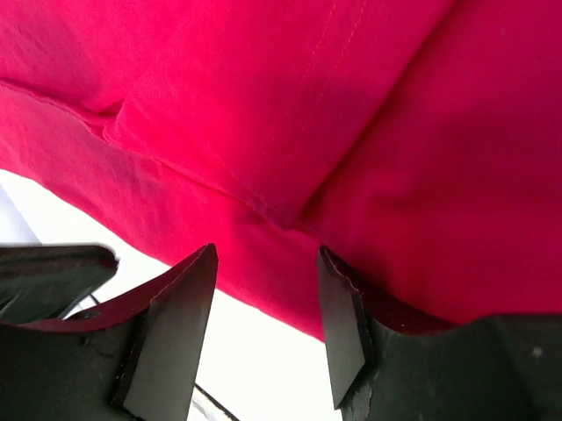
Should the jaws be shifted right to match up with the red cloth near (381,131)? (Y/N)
Y

